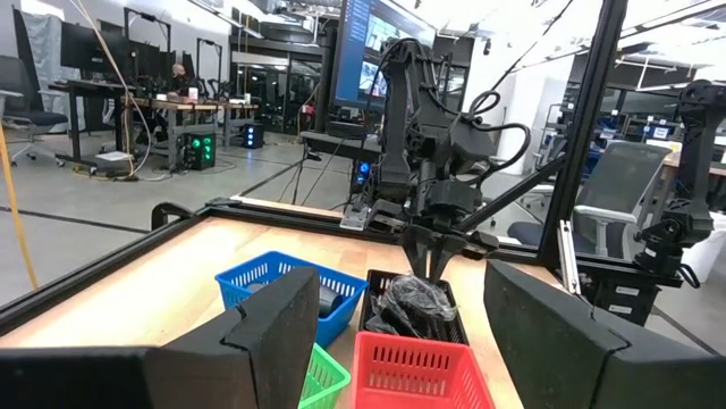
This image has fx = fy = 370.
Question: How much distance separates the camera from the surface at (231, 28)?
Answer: 189.8 in

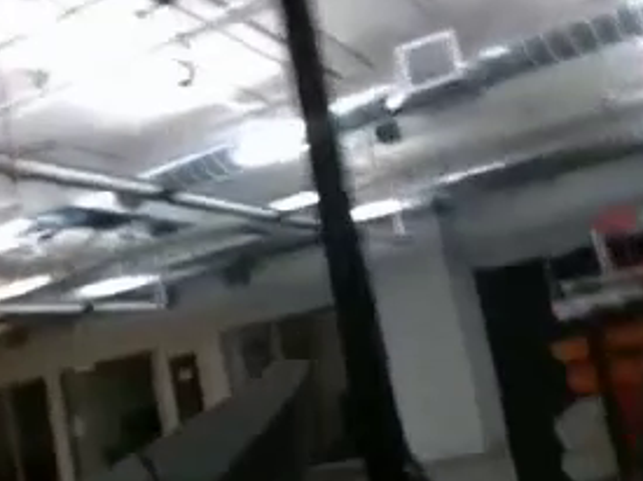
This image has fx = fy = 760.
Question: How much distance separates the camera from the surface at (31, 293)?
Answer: 184.0 in

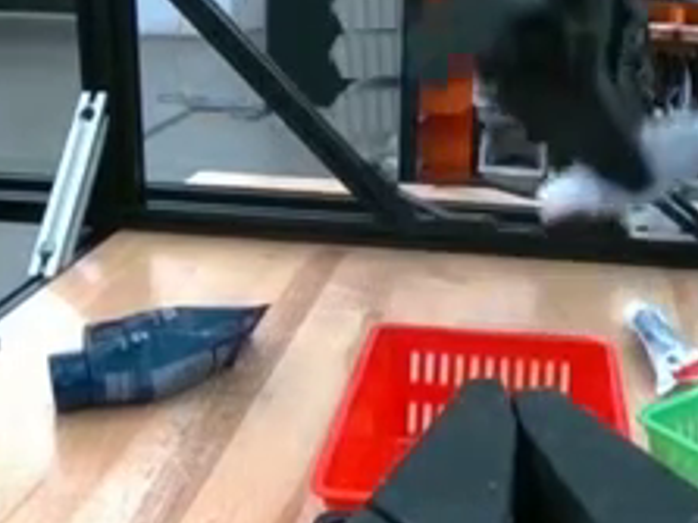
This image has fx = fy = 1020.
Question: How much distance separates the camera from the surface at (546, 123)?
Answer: 17.1 in

